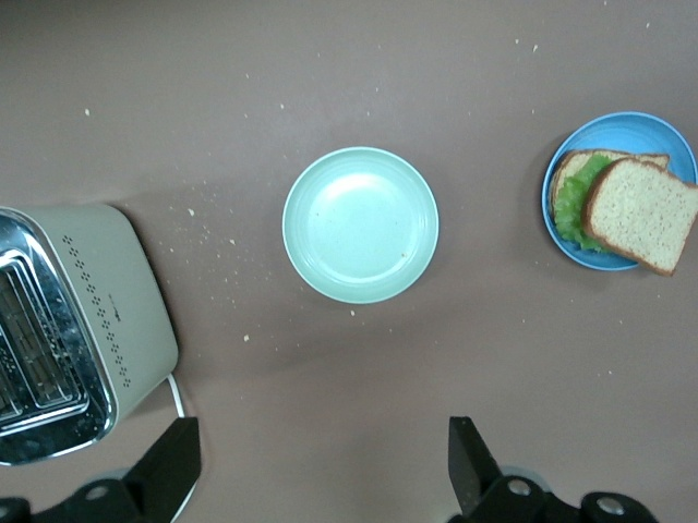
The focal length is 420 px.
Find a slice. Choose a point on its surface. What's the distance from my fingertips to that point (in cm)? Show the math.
Where the fingertips would meet: pixel (325, 425), depth ≈ 16.4 cm
Slice: pixel (640, 209), depth ≈ 49.2 cm
Ahead = object depth - fingertip depth = 49.2 - 16.4 = 32.8 cm
Right of the fingertips ≈ 34.9 cm
Down from the fingertips ≈ -12.9 cm
Total distance = sqrt(ahead^2 + right^2 + down^2) = sqrt(32.8^2 + 34.9^2 + (-12.9)^2) = 49.6 cm
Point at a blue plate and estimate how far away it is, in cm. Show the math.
Position in the image: (360, 226)
Edges: (305, 280), (415, 170)
Apparent span = sqrt((415 - 305)^2 + (280 - 170)^2) = 156 px
Physical span ≈ 19.8 cm
Distance from the camera = focal length * physical span / apparent span = 420 * 19.8 / 156 = 53.3 cm
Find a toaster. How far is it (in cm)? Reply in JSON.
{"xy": [88, 343], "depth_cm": 39.9}
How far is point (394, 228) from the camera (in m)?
0.553
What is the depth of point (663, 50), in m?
0.526
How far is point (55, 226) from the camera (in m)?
0.407
